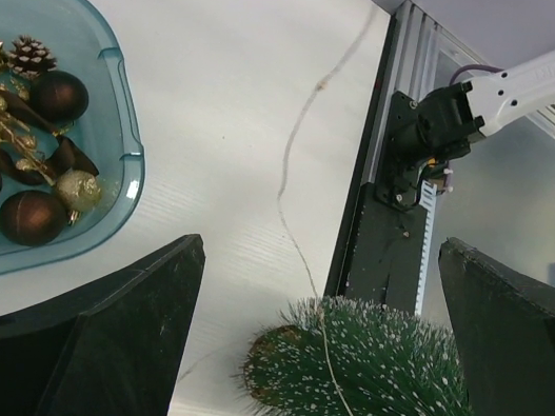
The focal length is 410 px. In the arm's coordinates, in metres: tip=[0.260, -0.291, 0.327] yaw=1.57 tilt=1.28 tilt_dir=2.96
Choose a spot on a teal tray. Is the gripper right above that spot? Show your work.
Teal tray: at (19, 0)
Spot straight below the gripper: (164, 312)
Gap right in the image ≈ -0.167 m
Gap up in the image ≈ 0.248 m
Image right, in the arm's axes = (cos(yaw), sin(yaw)) = (cos(1.57), sin(1.57)) = (0.001, 1.000)
Image up, in the arm's axes = (-sin(yaw), cos(yaw)) = (-1.000, 0.001)
Move = gap right · image right + gap up · image up = -0.167 · (0.001, 1.000) + 0.248 · (-1.000, 0.001) = (-0.248, -0.167) m
New position = tip + move = (0.260, -0.291) + (-0.248, -0.167) = (0.012, -0.458) m
Distance to move = √((-0.248)² + (-0.167)²) = 0.299 m
Lined up (within 0.02 m)? 0.299 ≥ 0.02, so no
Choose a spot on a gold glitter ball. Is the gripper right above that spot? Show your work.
Gold glitter ball: at (77, 189)
Spot straight below the gripper: (164, 312)
Gap right in the image ≈ -0.095 m
Gap up in the image ≈ 0.099 m
Image right, in the arm's axes = (cos(yaw), sin(yaw)) = (cos(1.57), sin(1.57)) = (0.001, 1.000)
Image up, in the arm's axes = (-sin(yaw), cos(yaw)) = (-1.000, 0.001)
Move = gap right · image right + gap up · image up = -0.095 · (0.001, 1.000) + 0.099 · (-1.000, 0.001) = (-0.099, -0.095) m
New position = tip + move = (0.260, -0.291) + (-0.099, -0.095) = (0.161, -0.386) m
Distance to move = √((-0.099)² + (-0.095)²) = 0.137 m
Lined up (within 0.02 m)? 0.137 ≥ 0.02, so no
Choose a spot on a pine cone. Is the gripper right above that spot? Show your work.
Pine cone: at (31, 58)
Spot straight below the gripper: (164, 312)
Gap right in the image ≈ -0.154 m
Gap up in the image ≈ 0.217 m
Image right, in the arm's axes = (cos(yaw), sin(yaw)) = (cos(1.57), sin(1.57)) = (0.001, 1.000)
Image up, in the arm's axes = (-sin(yaw), cos(yaw)) = (-1.000, 0.001)
Move = gap right · image right + gap up · image up = -0.154 · (0.001, 1.000) + 0.217 · (-1.000, 0.001) = (-0.217, -0.154) m
New position = tip + move = (0.260, -0.291) + (-0.217, -0.154) = (0.043, -0.445) m
Distance to move = √((-0.217)² + (-0.154)²) = 0.266 m
Lined up (within 0.02 m)? 0.266 ≥ 0.02, so no
